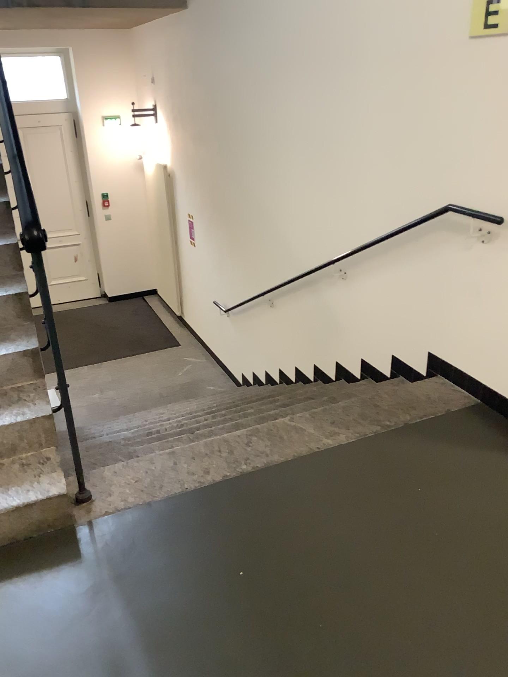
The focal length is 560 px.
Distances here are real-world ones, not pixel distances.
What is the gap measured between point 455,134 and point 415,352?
1157 mm

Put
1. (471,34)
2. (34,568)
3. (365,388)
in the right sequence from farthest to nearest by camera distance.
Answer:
(365,388) → (471,34) → (34,568)

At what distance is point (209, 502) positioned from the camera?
2123 mm

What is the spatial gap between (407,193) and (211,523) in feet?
6.29

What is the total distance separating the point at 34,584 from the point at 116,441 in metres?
1.16

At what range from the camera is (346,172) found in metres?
3.37

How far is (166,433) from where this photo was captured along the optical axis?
3.00 m

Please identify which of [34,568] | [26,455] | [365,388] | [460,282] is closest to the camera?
[34,568]

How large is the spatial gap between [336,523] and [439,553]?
354mm

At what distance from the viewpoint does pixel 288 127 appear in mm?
3922

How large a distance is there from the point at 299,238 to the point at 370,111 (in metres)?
1.20

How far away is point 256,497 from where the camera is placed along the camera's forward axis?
2.15 meters

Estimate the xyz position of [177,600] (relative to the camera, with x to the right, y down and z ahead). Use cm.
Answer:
(-23, 82, 172)

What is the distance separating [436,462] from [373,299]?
4.35ft

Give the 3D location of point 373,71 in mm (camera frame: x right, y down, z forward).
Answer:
(637, -1376, 2971)

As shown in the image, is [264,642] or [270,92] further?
[270,92]

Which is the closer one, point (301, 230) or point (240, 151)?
point (301, 230)

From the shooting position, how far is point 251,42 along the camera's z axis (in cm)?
424

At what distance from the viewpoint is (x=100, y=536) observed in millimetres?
1969

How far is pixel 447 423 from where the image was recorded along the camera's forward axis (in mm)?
2562

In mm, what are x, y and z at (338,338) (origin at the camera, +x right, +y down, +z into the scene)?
(590, 51, 3859)

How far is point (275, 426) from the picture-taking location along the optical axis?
2654 mm

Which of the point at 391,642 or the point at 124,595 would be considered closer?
the point at 391,642
